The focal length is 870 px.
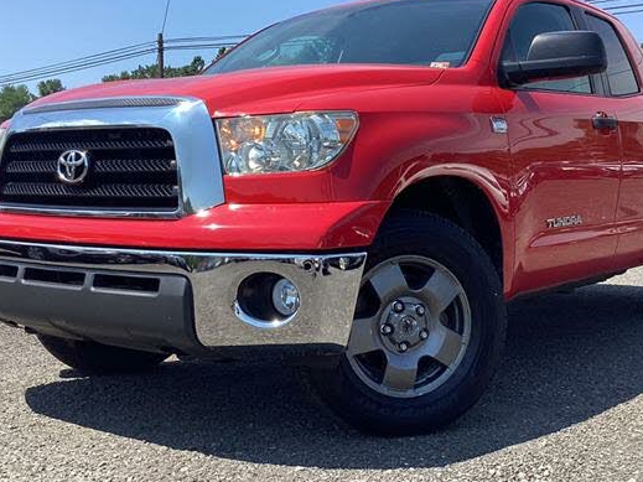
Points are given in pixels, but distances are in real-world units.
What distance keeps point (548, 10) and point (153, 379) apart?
2831mm

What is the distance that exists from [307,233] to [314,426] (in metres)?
0.98

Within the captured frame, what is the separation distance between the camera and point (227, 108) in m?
3.08

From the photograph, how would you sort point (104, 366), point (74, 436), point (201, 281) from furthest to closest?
point (104, 366) > point (74, 436) > point (201, 281)

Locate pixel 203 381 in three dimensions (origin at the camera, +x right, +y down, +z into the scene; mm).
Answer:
(-573, 681, 4299)

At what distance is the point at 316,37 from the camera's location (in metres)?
4.50

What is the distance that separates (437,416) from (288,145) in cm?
119

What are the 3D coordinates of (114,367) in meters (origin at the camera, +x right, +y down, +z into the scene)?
(-1.04, 0.63, 4.44)

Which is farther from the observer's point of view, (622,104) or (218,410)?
(622,104)

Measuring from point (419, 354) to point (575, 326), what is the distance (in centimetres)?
283

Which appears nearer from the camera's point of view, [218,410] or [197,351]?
[197,351]

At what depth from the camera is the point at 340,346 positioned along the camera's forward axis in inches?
119

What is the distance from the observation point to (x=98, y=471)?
10.1ft

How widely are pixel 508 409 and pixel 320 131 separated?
5.05ft

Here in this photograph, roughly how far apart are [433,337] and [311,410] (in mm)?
701

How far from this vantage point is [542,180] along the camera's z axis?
12.9 feet

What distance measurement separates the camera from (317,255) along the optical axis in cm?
294

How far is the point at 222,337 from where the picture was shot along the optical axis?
9.81 ft

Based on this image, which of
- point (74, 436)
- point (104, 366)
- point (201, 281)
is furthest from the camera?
point (104, 366)

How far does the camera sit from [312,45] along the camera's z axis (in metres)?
4.42

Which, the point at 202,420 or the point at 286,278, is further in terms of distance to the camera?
the point at 202,420

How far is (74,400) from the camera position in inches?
158

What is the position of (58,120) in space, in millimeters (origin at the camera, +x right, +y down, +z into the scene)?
(-1032, -473, 3428)
